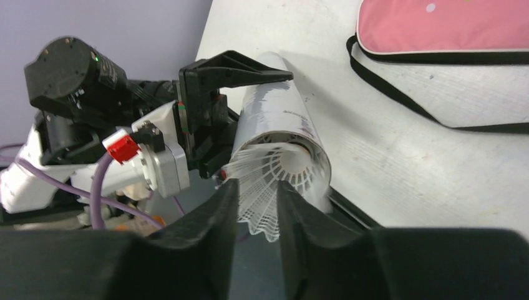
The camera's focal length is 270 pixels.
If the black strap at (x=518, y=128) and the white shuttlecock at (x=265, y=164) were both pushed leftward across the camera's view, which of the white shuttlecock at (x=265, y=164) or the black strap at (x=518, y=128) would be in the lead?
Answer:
the white shuttlecock
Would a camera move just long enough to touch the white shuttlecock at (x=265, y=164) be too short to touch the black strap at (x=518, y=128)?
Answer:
yes
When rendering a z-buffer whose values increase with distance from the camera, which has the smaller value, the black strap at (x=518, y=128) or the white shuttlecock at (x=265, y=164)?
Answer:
the white shuttlecock
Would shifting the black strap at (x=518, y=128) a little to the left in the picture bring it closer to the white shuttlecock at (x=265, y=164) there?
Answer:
yes
